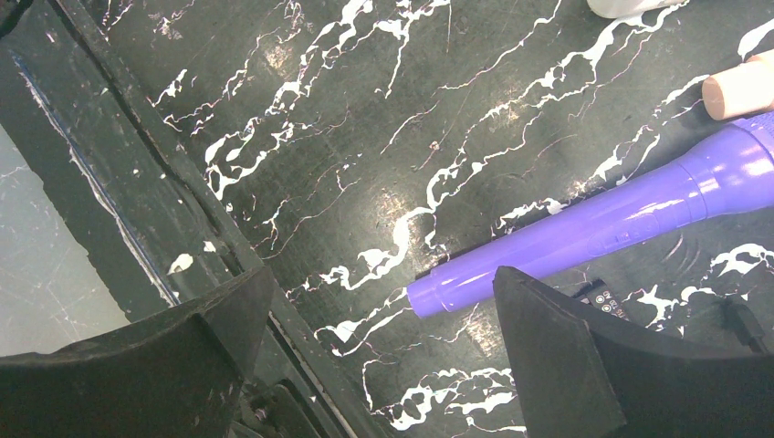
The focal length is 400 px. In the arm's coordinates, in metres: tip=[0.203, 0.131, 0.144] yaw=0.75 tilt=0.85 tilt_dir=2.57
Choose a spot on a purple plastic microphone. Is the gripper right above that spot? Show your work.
Purple plastic microphone: at (716, 182)
Spot straight below the gripper: (434, 238)
Gap right in the image ~ 0.149 m
Gap up in the image ~ 0.036 m
Image right, in the arm's axes = (cos(yaw), sin(yaw)) = (cos(0.75), sin(0.75)) = (0.732, 0.682)
Image up, in the arm's axes = (-sin(yaw), cos(yaw)) = (-0.682, 0.732)
Move = gap right * image right + gap up * image up = 0.149 * (0.732, 0.682) + 0.036 * (-0.682, 0.732) = (0.085, 0.128) m
Goal = tip + move = (0.203, 0.131) + (0.085, 0.128) = (0.288, 0.259) m
Distance to move = sqrt(0.085**2 + 0.128**2) = 0.154 m
Lined up (within 0.02 m)? 0.154 >= 0.02, so no
